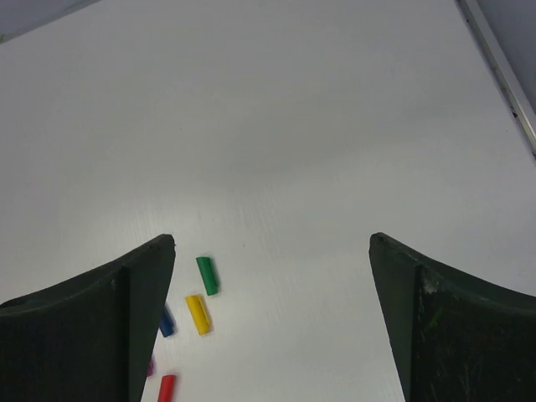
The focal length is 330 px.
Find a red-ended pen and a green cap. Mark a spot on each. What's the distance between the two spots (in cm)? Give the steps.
Red-ended pen: pixel (168, 380), depth ≈ 33.0 cm
Green cap: pixel (207, 271), depth ≈ 34.3 cm
Gap across the image ≈ 11.5 cm
Depth gap = 34.3 − 33.0 = 1.3 cm
Distance = √(gap across the image² + depth gap²) = √(11.5² + 1.3²) = 11.6 cm
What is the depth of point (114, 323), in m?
0.094
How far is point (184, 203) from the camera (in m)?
0.373
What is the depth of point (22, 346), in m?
0.060
